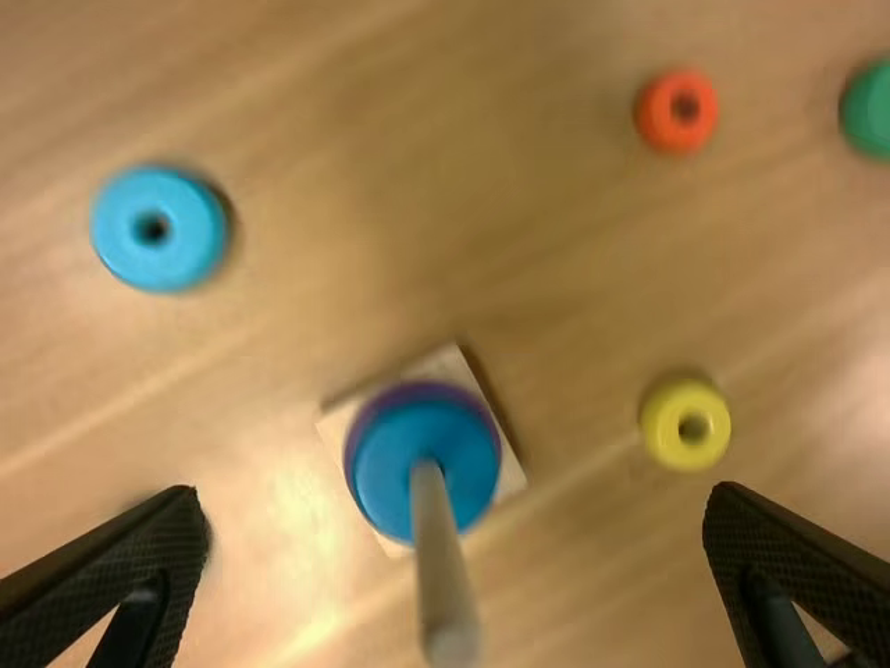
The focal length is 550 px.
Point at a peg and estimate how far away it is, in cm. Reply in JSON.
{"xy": [437, 558], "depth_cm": 14.8}
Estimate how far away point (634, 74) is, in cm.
30.5
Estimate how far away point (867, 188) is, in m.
0.32
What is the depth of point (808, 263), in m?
0.32
